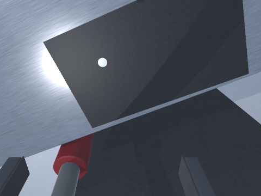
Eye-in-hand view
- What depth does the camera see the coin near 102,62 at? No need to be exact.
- 37 cm.
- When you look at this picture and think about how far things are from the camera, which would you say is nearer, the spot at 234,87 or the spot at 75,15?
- The spot at 75,15.
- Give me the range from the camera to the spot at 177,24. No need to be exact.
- 35 cm.
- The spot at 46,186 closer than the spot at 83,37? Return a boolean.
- False
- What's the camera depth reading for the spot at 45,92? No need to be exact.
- 39 cm.
